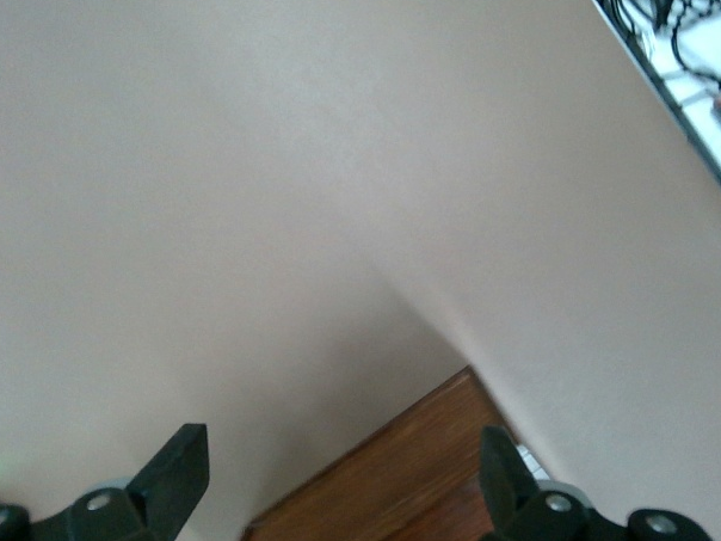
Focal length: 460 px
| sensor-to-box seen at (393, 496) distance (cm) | 40 |
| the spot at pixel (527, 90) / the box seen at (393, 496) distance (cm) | 45 |
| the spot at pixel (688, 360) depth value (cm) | 54 |
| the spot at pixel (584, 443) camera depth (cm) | 55 |
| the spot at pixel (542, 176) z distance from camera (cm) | 53 |
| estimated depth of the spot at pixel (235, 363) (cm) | 56 |
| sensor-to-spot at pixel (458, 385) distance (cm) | 52 |
